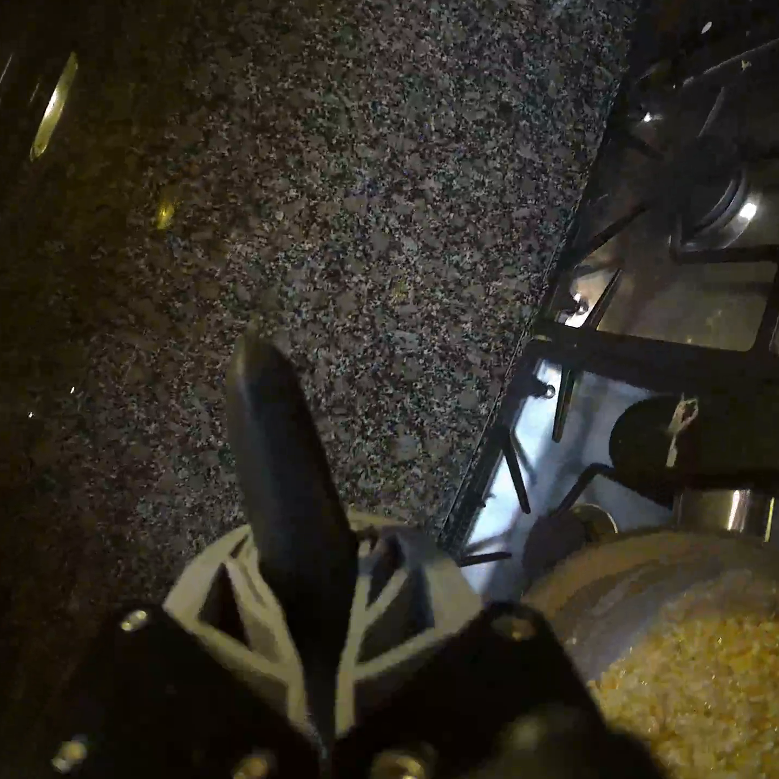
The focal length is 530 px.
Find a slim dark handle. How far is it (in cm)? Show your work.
Position in the image: (308, 550)
Edge pixels: (257, 548), (346, 517)
Apparent size = √((346 - 257)² + (548 - 517)²) = 94 px
Real size ≈ 1.8 cm
Distance from the camera = focal length × real size / apparent size = 530 × 1.8 / 94 = 10.1 cm
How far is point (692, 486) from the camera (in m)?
0.171
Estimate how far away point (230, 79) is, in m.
0.476
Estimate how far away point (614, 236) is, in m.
0.434
